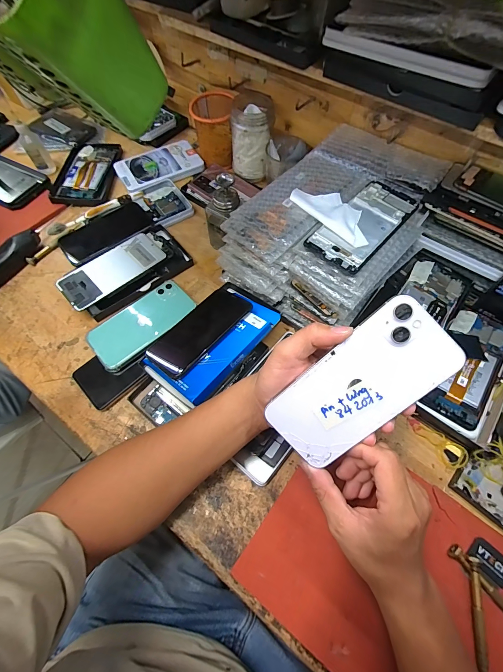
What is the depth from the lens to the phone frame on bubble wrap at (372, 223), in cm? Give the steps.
Edge pixels: (395, 190), (328, 261)
Actual size across the line of sight ≈ 12.0 cm
Size in pixels = √((395 − 328)² + (261 − 190)²) = 98 px
Focal length ≈ 310 px
Depth = focal length × actual size ÷ size in pixels = 310 × 12.0 ÷ 98 = 38.0 cm
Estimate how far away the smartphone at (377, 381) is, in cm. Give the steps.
Edge pixels: (291, 447), (438, 323)
Actual size across the line of sight ≈ 16.2 cm
Size in pixels = √((438 − 291)² + (447 − 323)²) = 192 px
Depth = focal length × actual size ÷ size in pixels = 310 × 16.2 ÷ 192 = 26.2 cm
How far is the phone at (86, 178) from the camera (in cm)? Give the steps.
Edge pixels: (51, 201), (120, 145)
Actual size across the line of sight ≈ 17.4 cm
Size in pixels = √((120 − 51)² + (201 − 145)²) = 89 px
Depth = focal length × actual size ÷ size in pixels = 310 × 17.4 ÷ 89 = 60.6 cm
